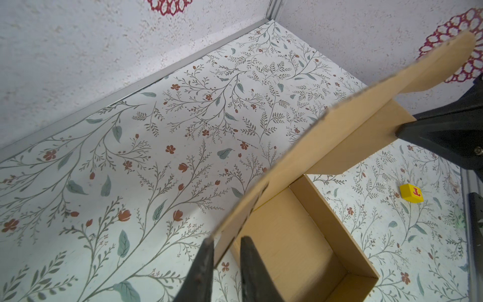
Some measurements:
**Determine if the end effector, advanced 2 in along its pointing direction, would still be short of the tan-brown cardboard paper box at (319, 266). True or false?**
true

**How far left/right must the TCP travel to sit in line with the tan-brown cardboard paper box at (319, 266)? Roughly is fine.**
Something like 14 cm to the right.

